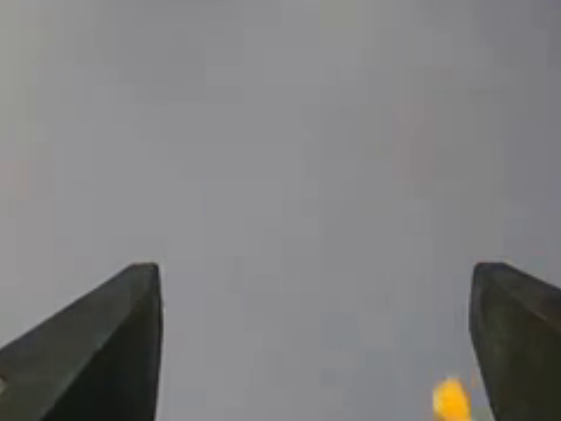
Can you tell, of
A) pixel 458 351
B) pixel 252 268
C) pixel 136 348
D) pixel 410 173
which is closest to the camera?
pixel 136 348

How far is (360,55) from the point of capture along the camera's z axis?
335mm

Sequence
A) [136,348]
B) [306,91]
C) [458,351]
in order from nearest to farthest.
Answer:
[136,348]
[458,351]
[306,91]

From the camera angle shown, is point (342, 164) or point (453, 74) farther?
point (453, 74)

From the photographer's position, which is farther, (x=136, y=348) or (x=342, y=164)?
(x=342, y=164)

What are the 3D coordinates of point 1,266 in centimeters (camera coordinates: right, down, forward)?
(-9.3, 1.8, 25.2)

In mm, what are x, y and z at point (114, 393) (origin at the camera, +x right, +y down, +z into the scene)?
(-18, 19, 81)

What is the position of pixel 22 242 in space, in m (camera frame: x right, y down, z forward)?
(-0.088, 0.011, 0.260)

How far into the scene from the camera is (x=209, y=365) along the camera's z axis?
0.222 meters

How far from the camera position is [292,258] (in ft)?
0.821

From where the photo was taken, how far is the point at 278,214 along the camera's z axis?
265mm

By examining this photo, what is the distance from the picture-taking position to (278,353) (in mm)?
224

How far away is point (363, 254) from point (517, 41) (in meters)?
0.146

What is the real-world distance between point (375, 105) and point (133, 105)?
0.325 ft

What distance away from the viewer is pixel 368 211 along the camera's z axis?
264 millimetres

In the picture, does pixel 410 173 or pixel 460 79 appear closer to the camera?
pixel 410 173

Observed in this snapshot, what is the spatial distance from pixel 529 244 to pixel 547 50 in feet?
0.391

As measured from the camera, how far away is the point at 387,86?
0.318 m

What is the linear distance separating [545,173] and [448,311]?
7.5 centimetres

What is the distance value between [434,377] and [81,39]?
23.1 cm

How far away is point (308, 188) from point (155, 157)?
61mm

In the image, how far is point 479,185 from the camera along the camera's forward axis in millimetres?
272

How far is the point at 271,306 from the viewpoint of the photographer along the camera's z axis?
23.7cm
